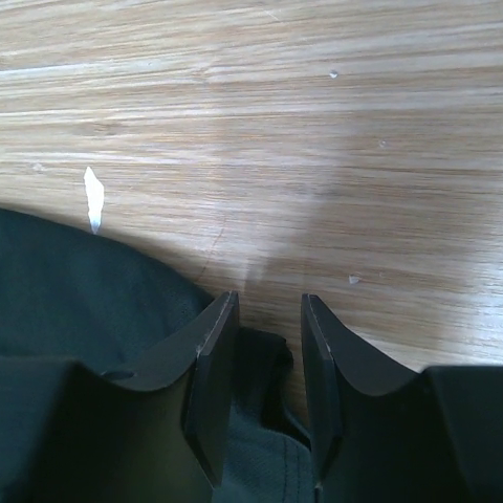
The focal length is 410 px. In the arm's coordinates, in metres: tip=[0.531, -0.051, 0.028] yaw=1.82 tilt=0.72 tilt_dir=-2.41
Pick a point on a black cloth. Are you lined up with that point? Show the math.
Black cloth: at (33, 285)
Spot straight below the gripper: (276, 292)
Error right in the image ~ -0.134 m
Error up in the image ~ -0.015 m
Image right, in the arm's axes = (cos(yaw), sin(yaw)) = (cos(1.82), sin(1.82)) = (-0.247, 0.969)
Image up, in the arm's axes = (-sin(yaw), cos(yaw)) = (-0.969, -0.247)
Move = error right * image right + error up * image up = -0.134 * (-0.247, 0.969) + (-0.015) * (-0.969, -0.247) = (0.048, -0.126) m
New position = tip + move = (0.531, -0.051) + (0.048, -0.126) = (0.579, -0.177) m
Length of the move = sqrt(0.048**2 + (-0.126)**2) = 0.135 m
Lined up (within 0.02 m)? 0.135 >= 0.02, so no
